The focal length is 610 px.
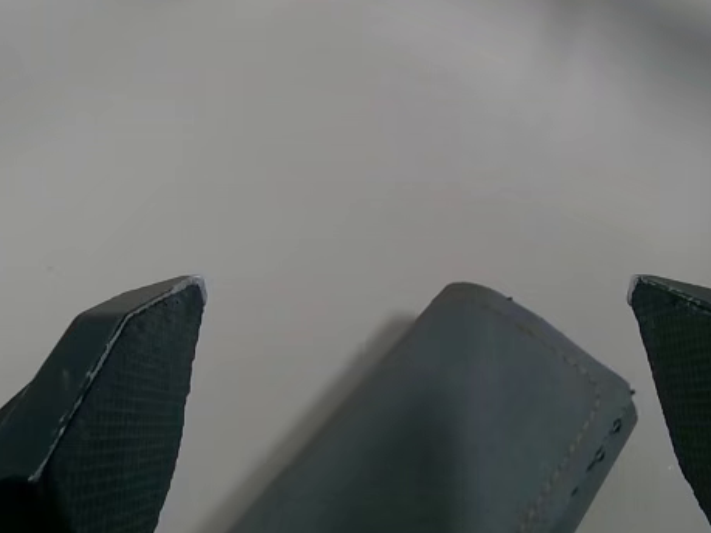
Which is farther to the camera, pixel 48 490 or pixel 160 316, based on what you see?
pixel 160 316

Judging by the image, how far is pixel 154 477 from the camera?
0.265 feet

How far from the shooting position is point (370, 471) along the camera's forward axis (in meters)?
0.135

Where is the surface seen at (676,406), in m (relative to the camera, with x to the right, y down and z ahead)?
(0.047, 0.021, 0.090)

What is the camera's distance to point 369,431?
14.2 centimetres

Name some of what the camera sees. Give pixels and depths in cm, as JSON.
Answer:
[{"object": "case", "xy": [457, 476], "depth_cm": 13.3}]

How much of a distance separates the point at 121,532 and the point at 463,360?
9.4 cm

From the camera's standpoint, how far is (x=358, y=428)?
14.4 cm

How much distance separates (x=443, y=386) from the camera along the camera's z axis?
14.5cm

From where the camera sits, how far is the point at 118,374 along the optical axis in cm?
7.1

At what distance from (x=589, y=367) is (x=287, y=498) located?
0.248 feet

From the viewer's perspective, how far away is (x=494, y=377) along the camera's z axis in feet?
0.477

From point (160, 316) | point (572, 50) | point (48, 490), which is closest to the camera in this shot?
point (48, 490)

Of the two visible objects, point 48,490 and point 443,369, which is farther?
point 443,369

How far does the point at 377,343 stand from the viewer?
17.9cm

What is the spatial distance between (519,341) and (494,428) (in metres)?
0.023

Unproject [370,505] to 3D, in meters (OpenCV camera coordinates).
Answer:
(0.003, 0.050, 0.130)
